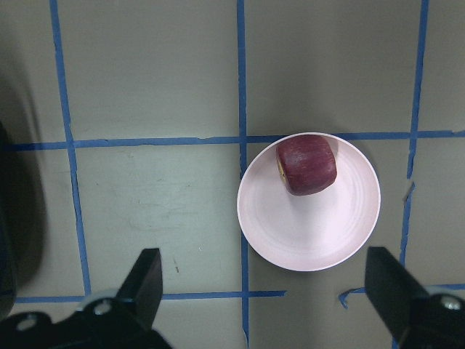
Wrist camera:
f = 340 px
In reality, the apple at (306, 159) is 6.6 centimetres wide.
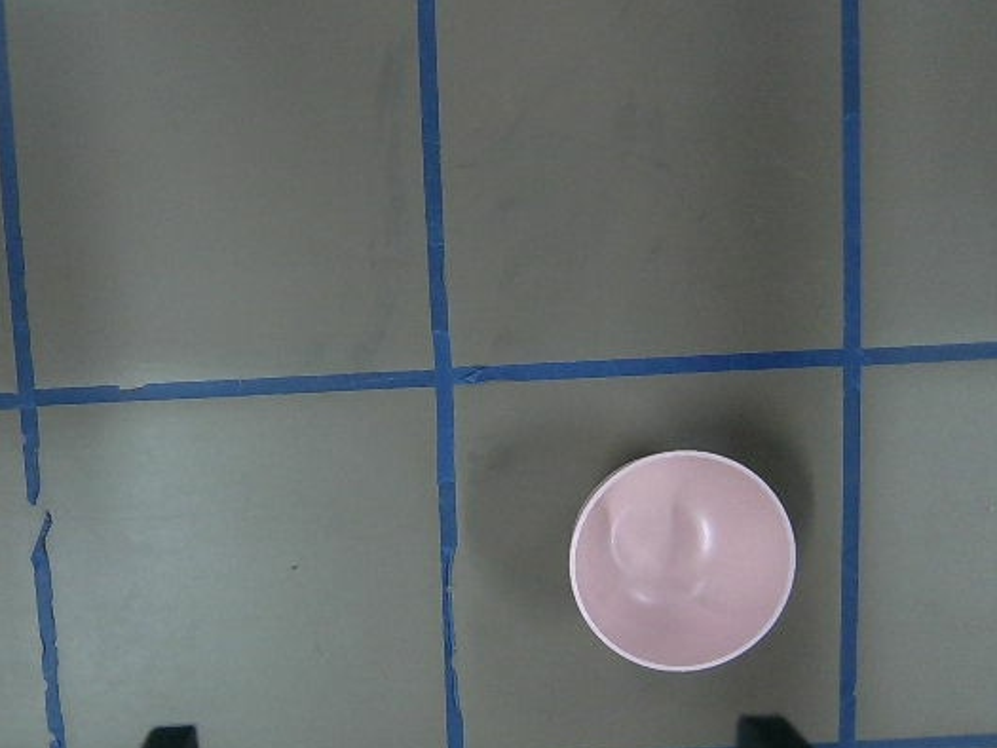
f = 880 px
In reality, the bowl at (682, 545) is 11.9 centimetres wide.
